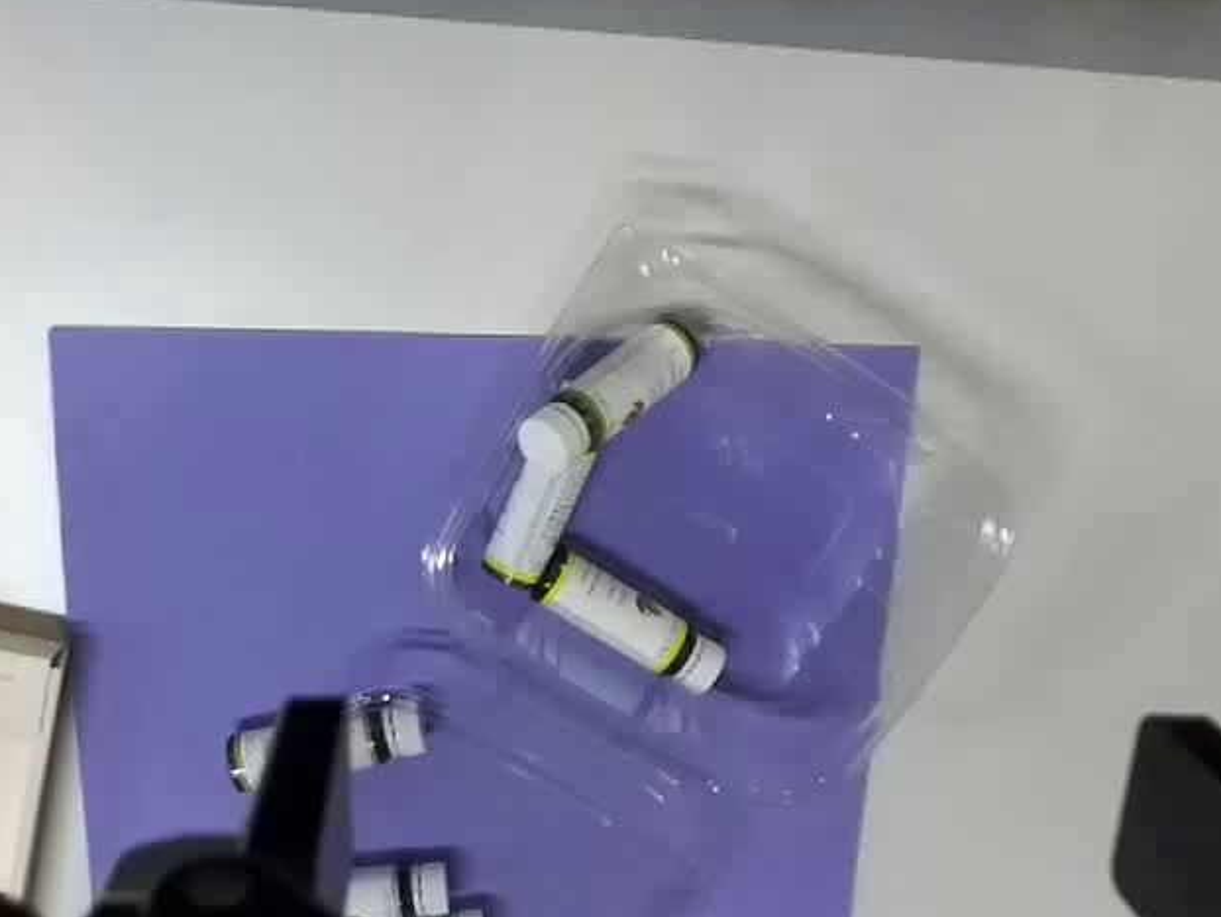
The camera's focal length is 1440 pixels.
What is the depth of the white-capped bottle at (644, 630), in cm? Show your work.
Real size ≈ 8.0 cm
Edge pixels: (546, 572), (720, 676)
Size in pixels = sqrt((720 - 546)^2 + (676 - 572)^2) = 203 px
Depth = focal length * real size / size in pixels = 1440 * 8.0 / 203 = 56.7 cm
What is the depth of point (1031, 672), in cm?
58.8
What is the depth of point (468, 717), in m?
0.591
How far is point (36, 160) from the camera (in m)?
0.522
